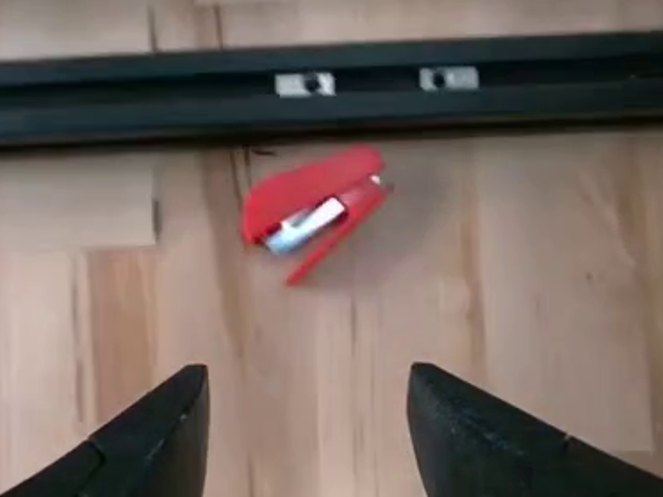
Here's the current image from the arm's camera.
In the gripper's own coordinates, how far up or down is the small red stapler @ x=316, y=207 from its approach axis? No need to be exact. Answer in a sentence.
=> The TCP, moving up or down in gripper coordinates to center on the small red stapler @ x=316, y=207, needs to go 0.02m up.
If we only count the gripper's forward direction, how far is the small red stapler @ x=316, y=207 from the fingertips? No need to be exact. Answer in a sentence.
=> In the pointing direction, the distance still to close between the jaws and the small red stapler @ x=316, y=207 is 0.05m.
